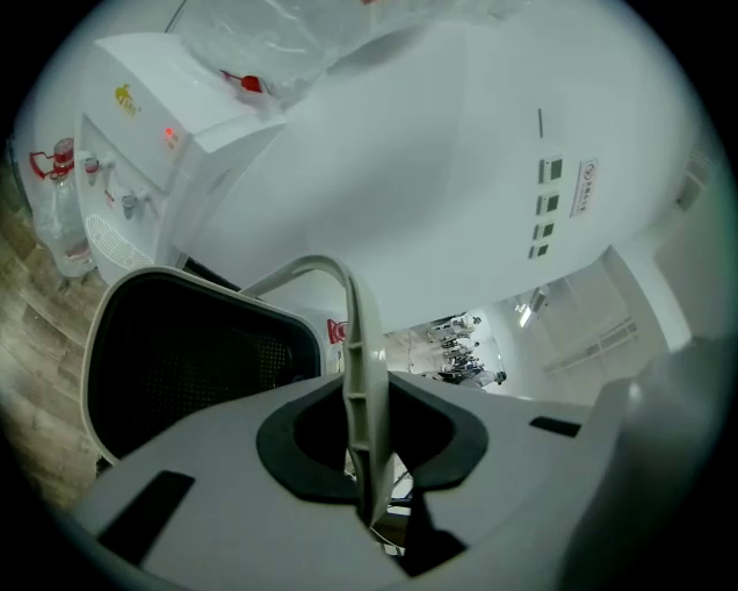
- the point at 455,141 vs the point at 353,346, which is further away
= point at 455,141
- the point at 368,332 vs the point at 389,165, which is further away
= point at 389,165
- the point at 352,308 vs the point at 303,249, which is further away
= point at 303,249
- Please compute the straight-line distance between the point at 368,332 and the point at 389,165. In inches, please. Number only.
= 16.2
- Checking: how far is the point at 326,149 from my camera right now? In inches, please. Number only.
= 12.2
- Find the distance between the point at 352,308 and the point at 353,346. In inches, please. Number only.
= 0.9
- Measure how far the point at 303,249 and the point at 455,141 are from each other. In inches, please. Number only.
= 20.8
